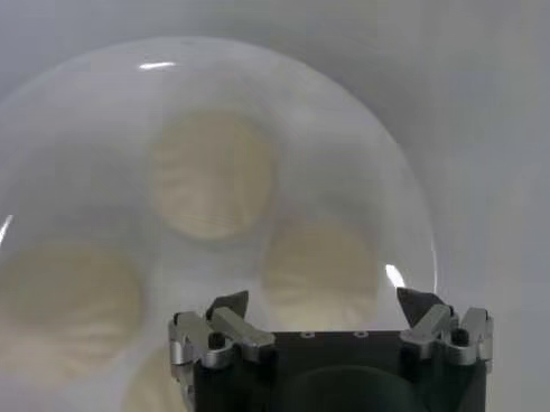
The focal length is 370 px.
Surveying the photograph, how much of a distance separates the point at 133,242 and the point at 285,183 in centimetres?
10.4

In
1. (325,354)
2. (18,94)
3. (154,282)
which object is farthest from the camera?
(154,282)

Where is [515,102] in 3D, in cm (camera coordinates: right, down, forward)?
(20.2, -8.7, 29.1)

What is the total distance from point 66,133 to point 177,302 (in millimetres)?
121

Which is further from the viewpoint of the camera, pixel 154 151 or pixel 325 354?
pixel 154 151

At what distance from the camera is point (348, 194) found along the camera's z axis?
0.256 m

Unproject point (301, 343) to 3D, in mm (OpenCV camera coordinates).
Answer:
(12, 59, 157)

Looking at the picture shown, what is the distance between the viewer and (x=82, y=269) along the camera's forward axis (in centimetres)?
23.4

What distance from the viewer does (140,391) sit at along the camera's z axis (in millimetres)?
243

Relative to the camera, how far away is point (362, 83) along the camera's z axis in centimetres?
27.0

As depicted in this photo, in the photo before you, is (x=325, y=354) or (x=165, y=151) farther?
(x=165, y=151)

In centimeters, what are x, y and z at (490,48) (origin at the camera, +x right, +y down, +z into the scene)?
(17.6, -12.9, 28.7)

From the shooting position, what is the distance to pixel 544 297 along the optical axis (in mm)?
300

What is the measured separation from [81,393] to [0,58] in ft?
0.679

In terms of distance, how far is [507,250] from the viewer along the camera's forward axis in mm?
293

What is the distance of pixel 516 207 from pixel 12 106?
359 mm

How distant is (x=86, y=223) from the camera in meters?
0.234

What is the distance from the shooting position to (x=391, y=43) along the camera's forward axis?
273 mm

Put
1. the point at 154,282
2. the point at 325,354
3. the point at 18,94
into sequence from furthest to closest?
the point at 154,282 → the point at 18,94 → the point at 325,354

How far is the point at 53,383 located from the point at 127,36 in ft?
0.719

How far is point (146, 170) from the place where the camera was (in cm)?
23.9

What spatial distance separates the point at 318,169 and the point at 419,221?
3.16 inches
